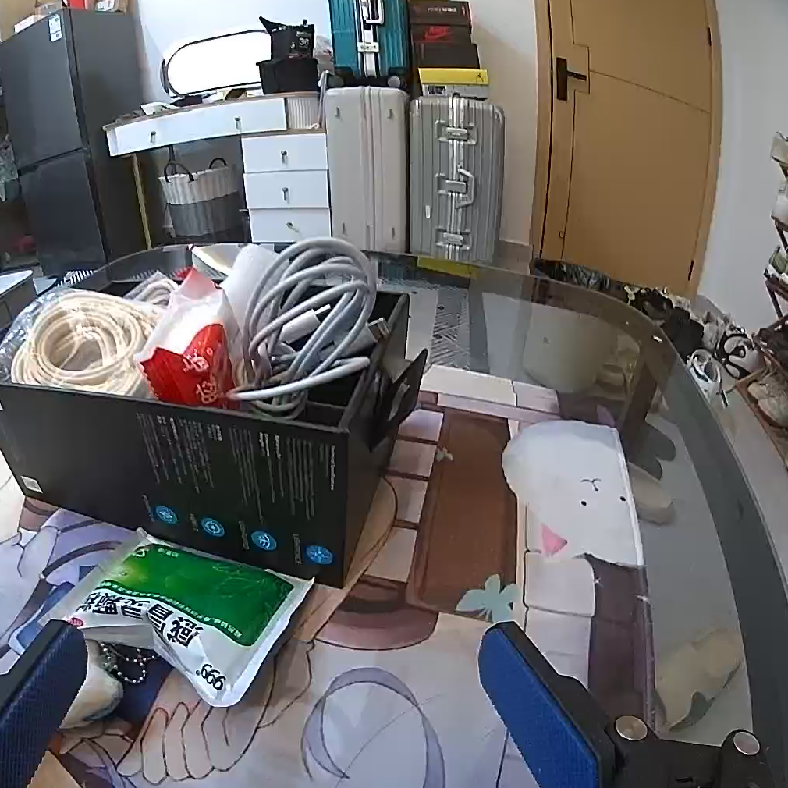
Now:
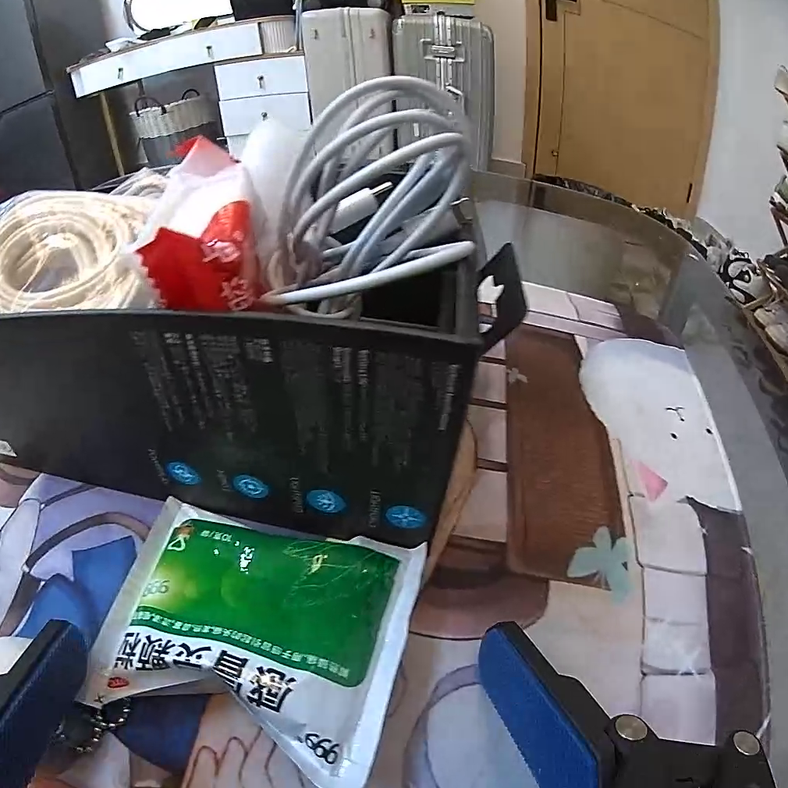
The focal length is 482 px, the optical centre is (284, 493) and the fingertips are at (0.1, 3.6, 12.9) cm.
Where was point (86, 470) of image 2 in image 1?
[95, 508]
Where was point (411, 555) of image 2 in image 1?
[301, 583]
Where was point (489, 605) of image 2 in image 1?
[385, 627]
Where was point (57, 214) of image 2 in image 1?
[89, 311]
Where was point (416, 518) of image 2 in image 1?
[327, 556]
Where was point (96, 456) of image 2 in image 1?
[103, 498]
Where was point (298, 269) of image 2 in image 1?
[256, 371]
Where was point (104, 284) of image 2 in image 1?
[120, 371]
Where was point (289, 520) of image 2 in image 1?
[239, 555]
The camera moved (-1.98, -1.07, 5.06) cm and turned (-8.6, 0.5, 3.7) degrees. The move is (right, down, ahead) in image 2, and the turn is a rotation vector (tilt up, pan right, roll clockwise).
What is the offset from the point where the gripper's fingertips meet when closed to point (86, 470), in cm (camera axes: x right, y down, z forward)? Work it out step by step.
Match in image 1: (95, 508)
Lens distortion: too large to triangulate
Depth by eye ≈ 15.6 cm
Right of the camera ≈ -6.8 cm
Down from the camera ≈ -0.8 cm
Offset = (right, down, depth) - fingertips = (-6.8, -0.8, 15.6) - (0.1, 3.6, 12.9) = (-6.9, -4.4, 2.7) cm
Between the fingers? no
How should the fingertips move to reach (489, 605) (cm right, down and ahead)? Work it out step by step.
Match in image 1: (385, 627)
Lens distortion: too large to triangulate
Depth by eye ≈ 12.4 cm
Right of the camera ≈ 5.8 cm
Down from the camera ≈ 3.1 cm
Offset = (right, down, depth) - fingertips = (5.8, 3.1, 12.4) - (0.1, 3.6, 12.9) = (5.7, -0.5, -0.5) cm
Between the fingers? no
